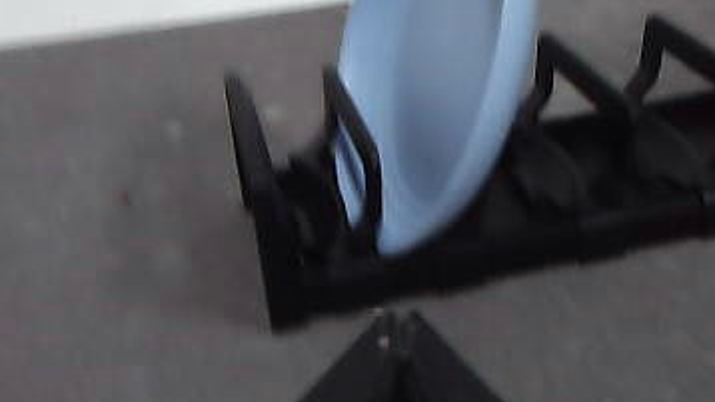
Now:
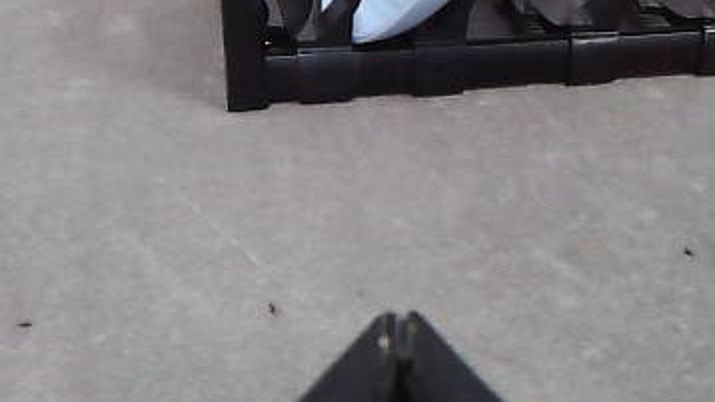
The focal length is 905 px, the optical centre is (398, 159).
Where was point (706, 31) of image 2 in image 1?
[703, 198]
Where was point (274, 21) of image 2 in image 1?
[306, 241]
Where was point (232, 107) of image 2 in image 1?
[275, 328]
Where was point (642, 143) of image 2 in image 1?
[657, 318]
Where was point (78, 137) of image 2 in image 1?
[140, 377]
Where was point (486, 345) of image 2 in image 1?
out of view
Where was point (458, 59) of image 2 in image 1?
[476, 256]
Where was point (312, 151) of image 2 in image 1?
hidden
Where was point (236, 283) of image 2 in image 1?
out of view
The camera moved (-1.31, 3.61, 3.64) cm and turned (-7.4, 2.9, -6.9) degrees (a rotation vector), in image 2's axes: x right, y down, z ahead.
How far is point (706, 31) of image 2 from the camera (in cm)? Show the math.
Same point in image 1: (703, 198)
Lens distortion: small
Without the rotation = (703, 198) rotated by (7.4, -2.9, 6.9) degrees = (653, 115)
Shift in y = 115 − 31 = 84 px
Pixels from centre = 115 − 159 = -44 px
Depth = (focal length × move down − pixels from centre × move ahead) ÷ shift = (905 × 3.61 − (-44) × 3.64) ÷ 84 = (3267.05 − (-160.16)) ÷ 84 = 3427.21 ÷ 84 = 40.8 cm
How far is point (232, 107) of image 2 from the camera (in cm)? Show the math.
Same point in image 1: (275, 328)
Lens distortion: small
Without the rotation = (275, 328) rotated by (7.4, -2.9, 6.9) degrees = (218, 192)
Shift in y = 192 − 107 = 85 px
Pixels from centre = 192 − 159 = 33 px
Depth = (focal length × move down − pixels from centre × move ahead) ÷ shift = (905 × 3.61 − 33 × 3.64) ÷ 85 = (3267.05 − 120.12) ÷ 85 = 3146.93 ÷ 85 = 37.0 cm
